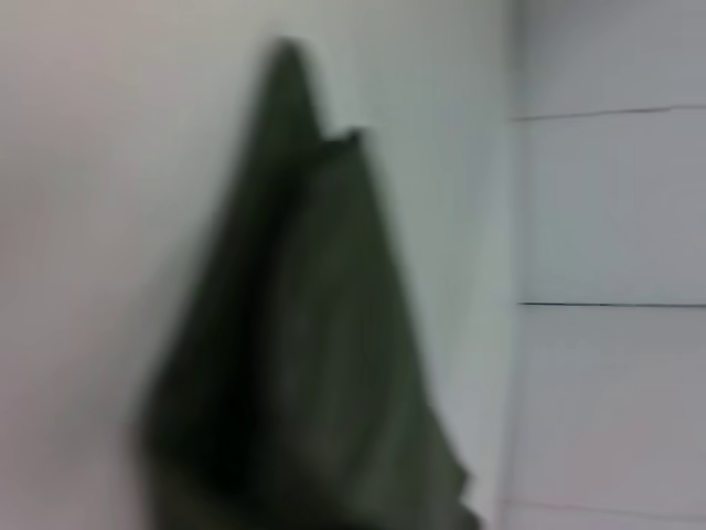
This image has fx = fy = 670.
(1) Find out if pixel x=467, y=76 is farther than 30 centimetres from the camera
Solution: yes
(2) In this picture, how far from the camera is pixel x=249, y=416? Round it. Say it as you would aloud.
Solution: twenty-one centimetres
(3) Which is closest to the camera between pixel x=130, y=348 and pixel x=341, y=76?
Solution: pixel x=130, y=348
(4) Pixel x=651, y=260 is how far from the camera? Round it. Say it as you would aloud.
Solution: one hundred ten centimetres
(5) How distant is pixel x=649, y=342 from pixel x=249, y=416? Round it. Say it as you would aloud.
Solution: one hundred four centimetres
(6) Kindly provide the distance between pixel x=393, y=45 and pixel x=467, y=76. Round it. Say it as you would aloud.
Solution: twenty-two centimetres
